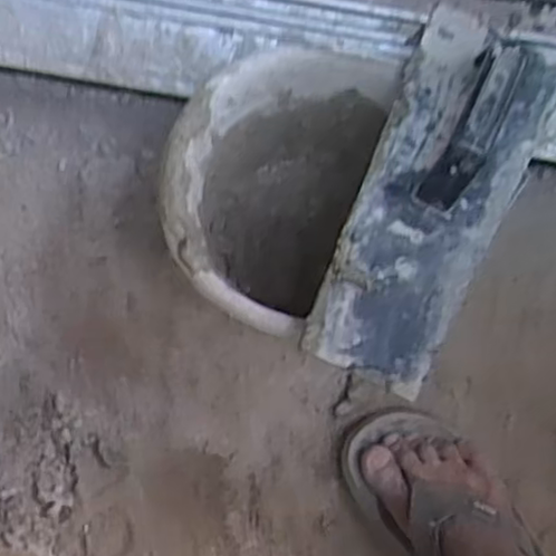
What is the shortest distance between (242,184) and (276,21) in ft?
0.47

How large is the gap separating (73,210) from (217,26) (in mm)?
223

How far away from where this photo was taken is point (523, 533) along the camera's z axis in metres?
0.65

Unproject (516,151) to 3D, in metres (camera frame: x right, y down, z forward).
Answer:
(0.178, -0.095, 0.594)

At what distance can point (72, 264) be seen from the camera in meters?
0.74

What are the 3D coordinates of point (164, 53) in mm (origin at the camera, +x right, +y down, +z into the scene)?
(-100, -198, 685)

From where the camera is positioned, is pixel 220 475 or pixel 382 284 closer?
pixel 382 284

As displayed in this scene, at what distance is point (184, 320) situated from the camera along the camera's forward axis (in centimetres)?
72.1

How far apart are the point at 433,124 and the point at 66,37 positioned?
1.098 ft

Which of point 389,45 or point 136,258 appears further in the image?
point 136,258

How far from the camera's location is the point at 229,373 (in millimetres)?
709

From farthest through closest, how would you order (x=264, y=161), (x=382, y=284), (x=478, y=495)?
(x=264, y=161), (x=478, y=495), (x=382, y=284)

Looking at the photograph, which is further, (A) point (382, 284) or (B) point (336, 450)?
(B) point (336, 450)

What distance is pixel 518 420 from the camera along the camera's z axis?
0.69m

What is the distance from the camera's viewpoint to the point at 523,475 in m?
0.67

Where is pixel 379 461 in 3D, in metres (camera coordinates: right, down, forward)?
(0.087, 0.159, 0.666)

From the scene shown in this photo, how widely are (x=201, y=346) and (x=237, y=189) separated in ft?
0.49

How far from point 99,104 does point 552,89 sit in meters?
0.42

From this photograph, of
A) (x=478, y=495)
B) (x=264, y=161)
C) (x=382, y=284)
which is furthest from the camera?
(x=264, y=161)

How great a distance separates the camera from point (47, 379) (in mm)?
703

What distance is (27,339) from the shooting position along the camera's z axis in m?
0.71

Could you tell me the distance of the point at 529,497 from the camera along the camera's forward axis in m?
0.67

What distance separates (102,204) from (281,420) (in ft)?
0.87
